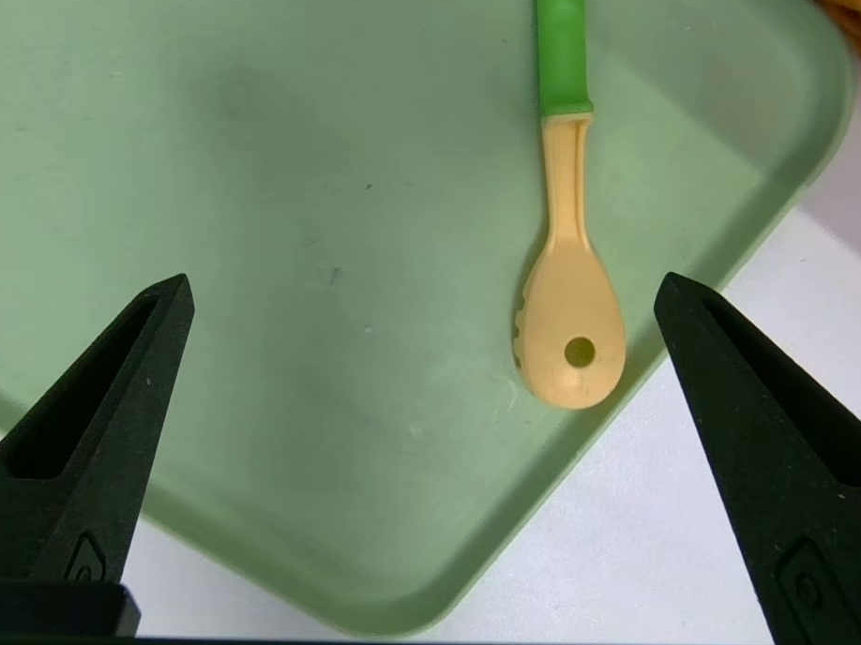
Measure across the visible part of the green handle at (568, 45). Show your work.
Real span ≈ 1.4 cm
Opposite edges: (538, 47), (585, 44)
Span in the image = √((585 − 538)² + (47 − 44)²) = 47 px
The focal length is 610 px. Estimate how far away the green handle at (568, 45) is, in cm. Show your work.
Depth = focal length × real span / span in the image = 610 × 1.4 / 47 = 18.2 cm
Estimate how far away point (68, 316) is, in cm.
21.8
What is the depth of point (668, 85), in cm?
19.8
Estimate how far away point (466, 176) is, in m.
0.21
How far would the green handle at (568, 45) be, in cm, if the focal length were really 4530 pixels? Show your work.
Depth = focal length × real span / span in the image = 4530 × 1.4 / 47 = 134.9 cm
